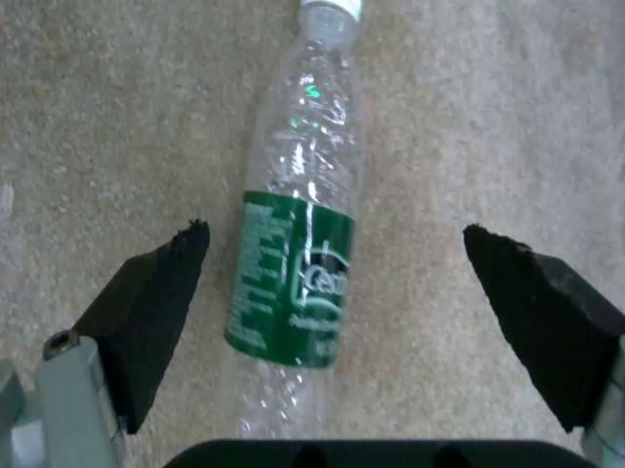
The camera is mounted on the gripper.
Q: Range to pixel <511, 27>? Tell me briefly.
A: Close to 24.6 centimetres.
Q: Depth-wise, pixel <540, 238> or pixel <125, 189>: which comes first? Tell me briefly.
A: Pixel <125, 189> is nearer the lens.
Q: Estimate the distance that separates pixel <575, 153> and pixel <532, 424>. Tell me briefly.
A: I'd say 20.9 centimetres.
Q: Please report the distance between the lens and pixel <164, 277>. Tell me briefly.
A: 9.1 centimetres.
